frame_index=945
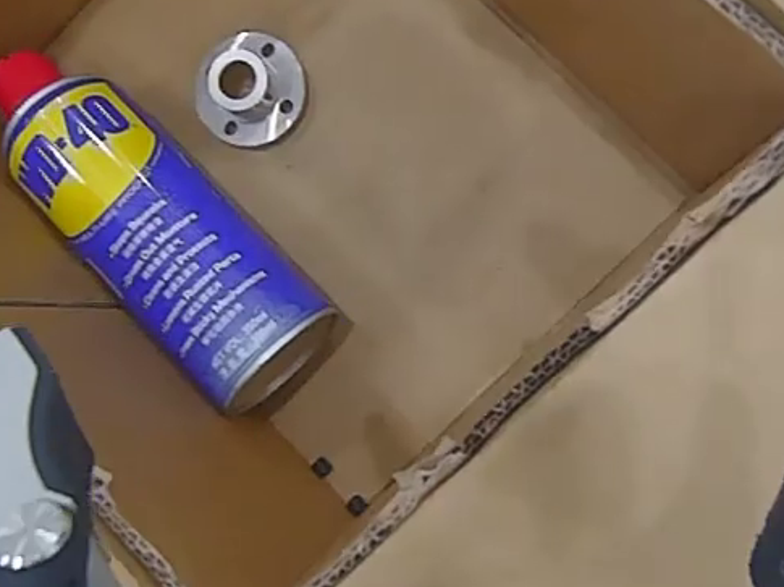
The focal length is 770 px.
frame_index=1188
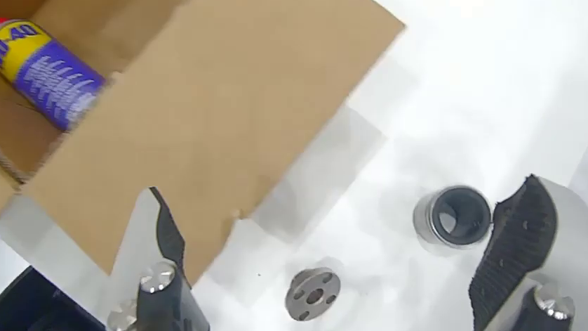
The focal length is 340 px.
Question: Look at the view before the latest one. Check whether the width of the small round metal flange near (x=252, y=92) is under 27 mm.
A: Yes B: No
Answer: B

